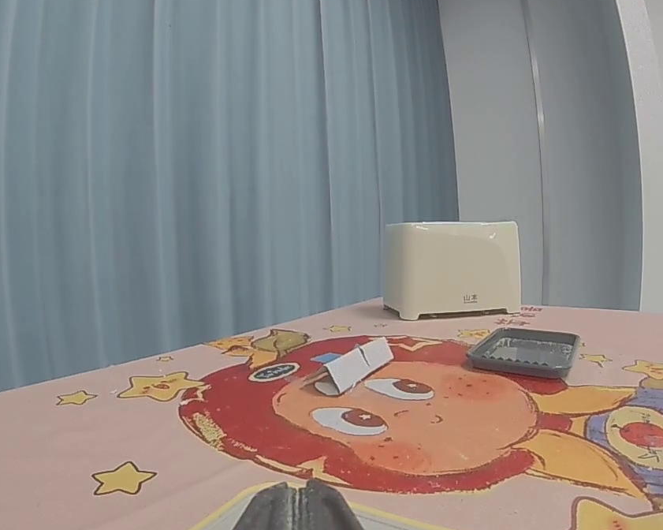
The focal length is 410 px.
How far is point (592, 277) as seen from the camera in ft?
7.964

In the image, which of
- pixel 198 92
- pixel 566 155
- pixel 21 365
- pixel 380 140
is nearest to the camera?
pixel 21 365

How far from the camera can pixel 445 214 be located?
2.692 metres

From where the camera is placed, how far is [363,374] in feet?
1.258

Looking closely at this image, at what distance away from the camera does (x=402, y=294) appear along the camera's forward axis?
677 mm

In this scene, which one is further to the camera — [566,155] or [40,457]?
[566,155]

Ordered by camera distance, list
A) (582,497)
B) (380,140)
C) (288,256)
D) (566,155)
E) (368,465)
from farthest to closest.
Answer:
(566,155) > (380,140) > (288,256) > (368,465) > (582,497)

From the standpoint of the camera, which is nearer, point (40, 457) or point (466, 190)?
point (40, 457)

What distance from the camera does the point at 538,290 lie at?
2650 millimetres

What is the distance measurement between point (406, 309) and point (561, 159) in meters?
2.414

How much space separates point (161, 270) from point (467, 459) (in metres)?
0.927

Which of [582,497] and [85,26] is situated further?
[85,26]

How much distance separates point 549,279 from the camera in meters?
2.600

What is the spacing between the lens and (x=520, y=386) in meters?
0.352

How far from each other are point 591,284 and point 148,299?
2.591 meters

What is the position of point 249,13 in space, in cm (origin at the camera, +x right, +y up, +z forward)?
(-26.1, 86.3, 125.5)

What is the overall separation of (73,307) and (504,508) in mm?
938

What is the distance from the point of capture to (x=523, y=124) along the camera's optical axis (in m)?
2.623

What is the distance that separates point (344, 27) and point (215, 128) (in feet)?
3.256

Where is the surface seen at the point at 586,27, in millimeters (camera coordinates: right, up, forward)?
(1712, 1569, 2298)

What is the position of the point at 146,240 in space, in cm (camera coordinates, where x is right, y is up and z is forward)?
(-46.8, 6.6, 97.6)

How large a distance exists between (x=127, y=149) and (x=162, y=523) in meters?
0.981

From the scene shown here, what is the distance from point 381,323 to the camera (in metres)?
0.653
